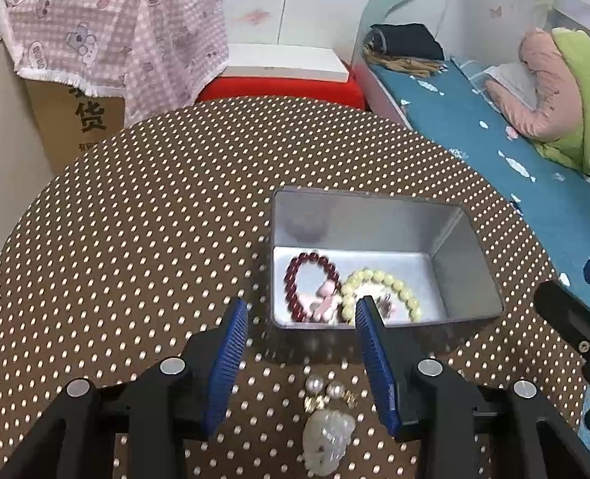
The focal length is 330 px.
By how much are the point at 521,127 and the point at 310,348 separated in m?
1.412

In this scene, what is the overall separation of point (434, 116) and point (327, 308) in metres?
1.059

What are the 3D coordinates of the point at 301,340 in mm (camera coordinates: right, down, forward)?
(3, 54, 168)

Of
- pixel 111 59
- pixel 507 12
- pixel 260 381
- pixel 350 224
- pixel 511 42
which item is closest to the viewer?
pixel 260 381

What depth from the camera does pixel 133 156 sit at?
31.0 cm

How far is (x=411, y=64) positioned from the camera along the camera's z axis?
1209mm

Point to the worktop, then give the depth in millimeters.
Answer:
[133,239], 249 millimeters

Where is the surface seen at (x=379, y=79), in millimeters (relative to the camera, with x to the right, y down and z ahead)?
(351, -662, 1215)

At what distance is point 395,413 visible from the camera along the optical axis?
67 millimetres

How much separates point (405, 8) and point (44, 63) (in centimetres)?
151.9

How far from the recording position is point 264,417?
184 mm

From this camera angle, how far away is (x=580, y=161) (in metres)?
0.990

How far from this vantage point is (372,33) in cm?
121.6

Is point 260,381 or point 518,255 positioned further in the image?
point 518,255

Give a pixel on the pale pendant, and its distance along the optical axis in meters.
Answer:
(322,443), 0.171 meters

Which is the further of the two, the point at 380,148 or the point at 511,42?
the point at 511,42

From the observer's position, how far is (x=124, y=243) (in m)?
0.247

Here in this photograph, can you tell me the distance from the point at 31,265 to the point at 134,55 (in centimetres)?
62.7

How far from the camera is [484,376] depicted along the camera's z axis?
0.211m
